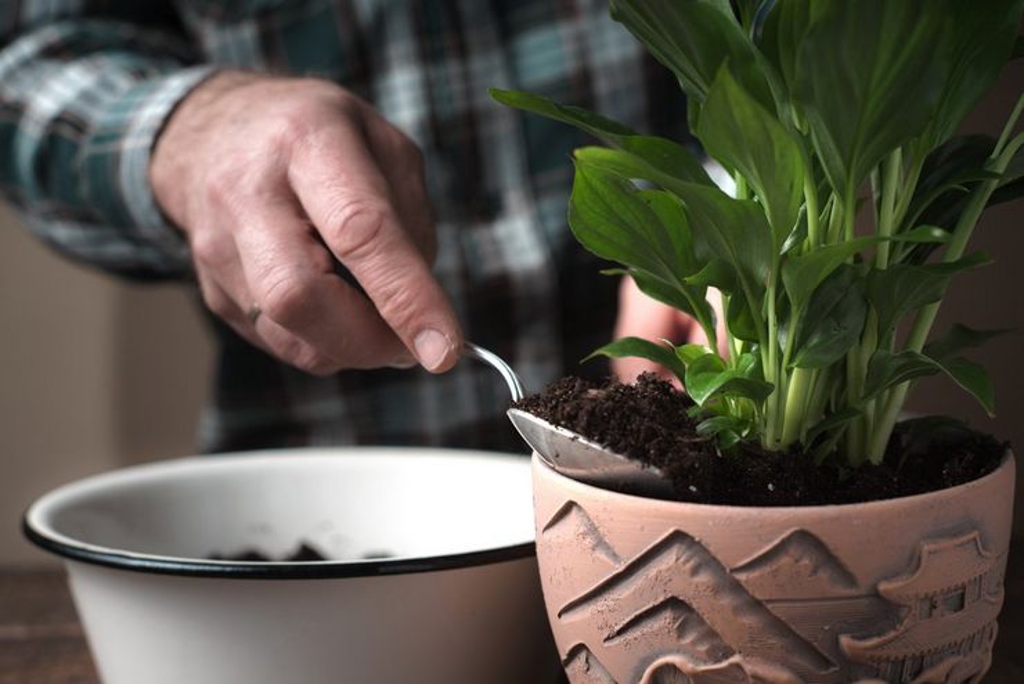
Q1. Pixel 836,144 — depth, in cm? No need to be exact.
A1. Estimated at 49 centimetres.

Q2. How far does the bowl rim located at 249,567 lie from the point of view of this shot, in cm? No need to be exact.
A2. About 57 centimetres from the camera.

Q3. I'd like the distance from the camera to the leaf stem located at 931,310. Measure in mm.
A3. Close to 535 millimetres.

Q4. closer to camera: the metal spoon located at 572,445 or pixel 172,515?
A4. The metal spoon located at 572,445, I think.

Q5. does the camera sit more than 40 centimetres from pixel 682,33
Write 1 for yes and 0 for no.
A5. 1

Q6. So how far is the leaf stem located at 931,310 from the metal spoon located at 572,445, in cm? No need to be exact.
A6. I'd say 12 centimetres.

